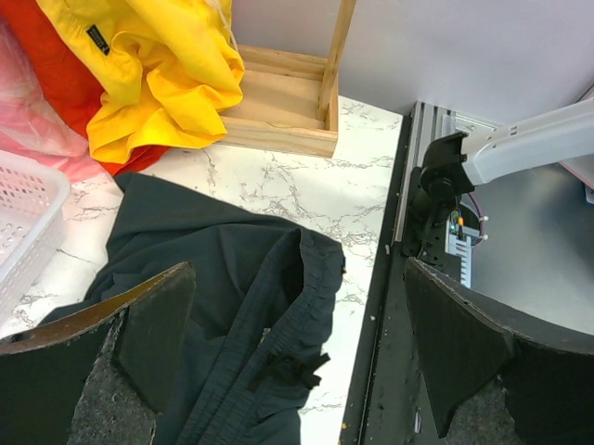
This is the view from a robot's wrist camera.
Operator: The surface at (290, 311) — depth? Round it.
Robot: 44 centimeters
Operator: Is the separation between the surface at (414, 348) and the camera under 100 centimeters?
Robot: Yes
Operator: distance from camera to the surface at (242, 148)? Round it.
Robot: 65 centimeters
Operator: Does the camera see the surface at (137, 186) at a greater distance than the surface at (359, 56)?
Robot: No
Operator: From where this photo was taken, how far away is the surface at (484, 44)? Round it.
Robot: 68 centimeters
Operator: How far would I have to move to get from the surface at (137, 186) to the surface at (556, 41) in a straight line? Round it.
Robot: 76 centimeters
